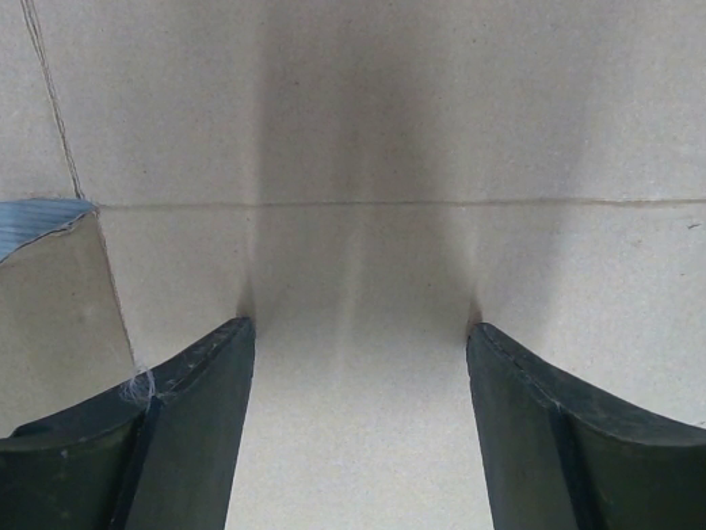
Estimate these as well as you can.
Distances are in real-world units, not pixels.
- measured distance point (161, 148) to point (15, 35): 37 mm
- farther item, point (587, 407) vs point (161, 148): point (161, 148)
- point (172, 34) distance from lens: 115 mm
